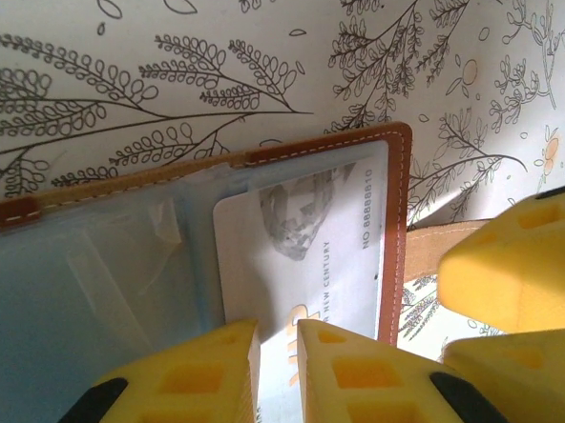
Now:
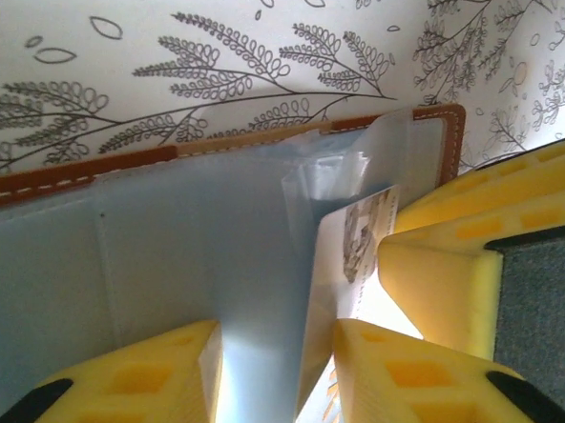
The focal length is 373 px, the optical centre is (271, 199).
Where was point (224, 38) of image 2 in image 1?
[56, 60]
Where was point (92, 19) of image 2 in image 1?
out of view
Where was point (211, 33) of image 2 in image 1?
[34, 56]
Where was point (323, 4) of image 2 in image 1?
[193, 10]
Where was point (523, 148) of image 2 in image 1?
[483, 152]
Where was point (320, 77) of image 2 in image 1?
[202, 97]
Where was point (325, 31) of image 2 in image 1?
[203, 42]
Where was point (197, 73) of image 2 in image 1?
[21, 106]
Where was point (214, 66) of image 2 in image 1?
[46, 95]
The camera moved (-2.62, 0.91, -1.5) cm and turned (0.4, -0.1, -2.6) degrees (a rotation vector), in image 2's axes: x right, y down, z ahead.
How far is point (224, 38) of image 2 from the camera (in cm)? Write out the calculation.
Match in image 1: (56, 60)
Lens distortion: small
With the camera's turn undone = (56, 60) rotated by (-0.4, 0.1, 2.6) degrees = (64, 54)
Disparity in x = 64 - 224 = -160 px
Pixels from centre = 64 - 271 = -207 px
Depth = (focal length · move right - pixels from centre · move ahead) / disparity = (373 · (-2.62) - (-207) · (-1.5)) / (-160) = (-977.26 - 310.5) / (-160) = -1287.76 / (-160) = 8.0 cm
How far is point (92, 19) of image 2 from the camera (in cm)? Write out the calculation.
Match in image 1: out of view, so can't triangulate
Estimated depth ≈ 6.5 cm
